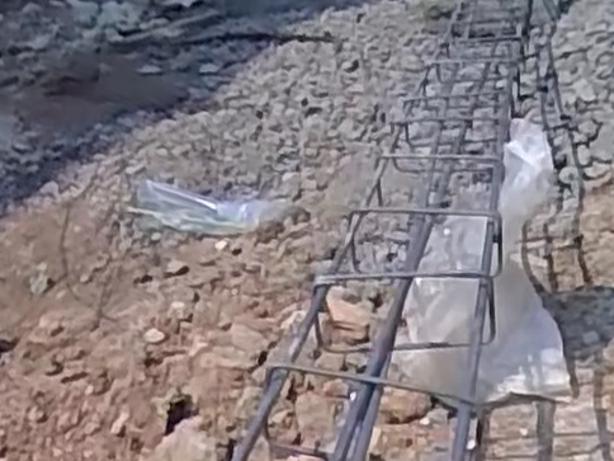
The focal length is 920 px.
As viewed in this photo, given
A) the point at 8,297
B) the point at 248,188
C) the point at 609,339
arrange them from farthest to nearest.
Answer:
the point at 248,188 → the point at 8,297 → the point at 609,339

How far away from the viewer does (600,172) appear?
142.8 centimetres

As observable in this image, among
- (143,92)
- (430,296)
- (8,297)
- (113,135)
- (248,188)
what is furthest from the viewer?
(143,92)

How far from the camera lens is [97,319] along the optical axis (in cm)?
115.4

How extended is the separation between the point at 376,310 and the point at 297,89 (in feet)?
2.84

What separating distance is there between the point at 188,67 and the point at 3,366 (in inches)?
47.04

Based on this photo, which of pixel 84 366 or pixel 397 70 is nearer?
pixel 84 366

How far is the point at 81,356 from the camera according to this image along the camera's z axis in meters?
1.06

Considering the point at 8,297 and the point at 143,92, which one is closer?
the point at 8,297

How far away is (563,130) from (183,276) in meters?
0.67

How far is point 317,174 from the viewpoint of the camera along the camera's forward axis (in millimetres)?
1542

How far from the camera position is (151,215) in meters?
1.42

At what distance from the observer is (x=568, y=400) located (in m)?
0.93

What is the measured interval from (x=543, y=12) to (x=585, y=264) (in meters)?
1.14

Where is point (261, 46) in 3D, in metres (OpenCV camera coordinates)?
(-0.108, -0.445, 2.216)

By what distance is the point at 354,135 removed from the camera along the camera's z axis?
1714 millimetres

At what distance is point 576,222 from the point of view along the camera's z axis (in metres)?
1.22

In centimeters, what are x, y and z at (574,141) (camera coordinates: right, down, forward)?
(44.0, -14.6, 147.5)

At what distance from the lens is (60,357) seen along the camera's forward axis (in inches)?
42.44

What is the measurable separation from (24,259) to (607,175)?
886 mm

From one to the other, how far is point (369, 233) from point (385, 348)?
1.928 feet

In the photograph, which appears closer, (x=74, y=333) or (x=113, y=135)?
(x=74, y=333)

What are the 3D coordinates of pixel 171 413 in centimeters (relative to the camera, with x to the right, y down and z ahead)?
(-13.2, 17.9, 92.1)
